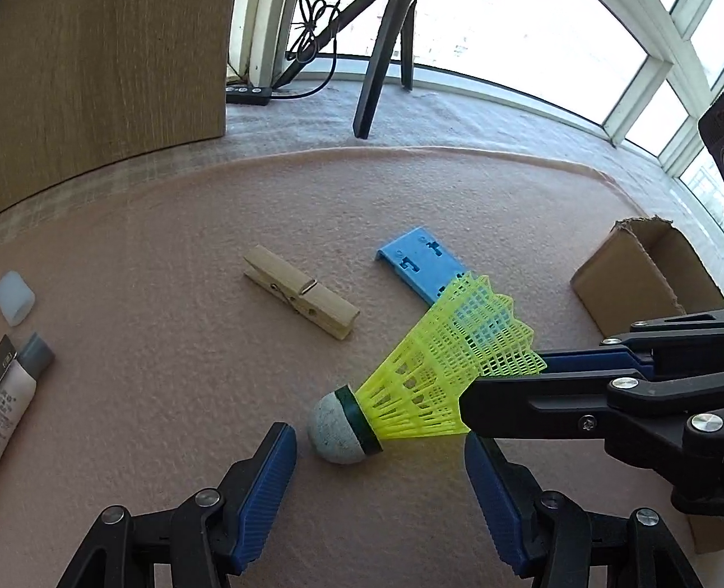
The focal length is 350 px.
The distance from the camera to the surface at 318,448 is 111 millimeters.
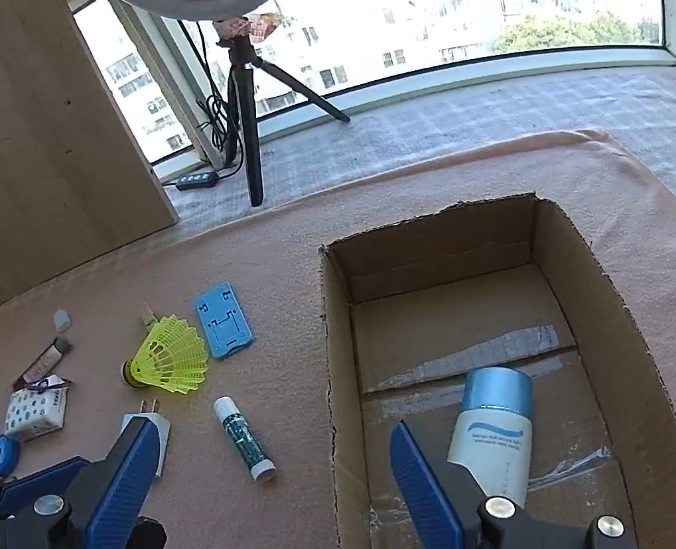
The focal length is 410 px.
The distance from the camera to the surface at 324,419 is 258 millimeters.
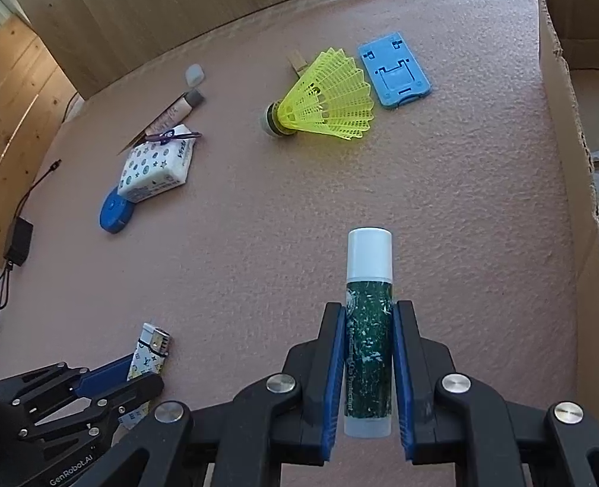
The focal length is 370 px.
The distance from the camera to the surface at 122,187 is 307 millimeters.
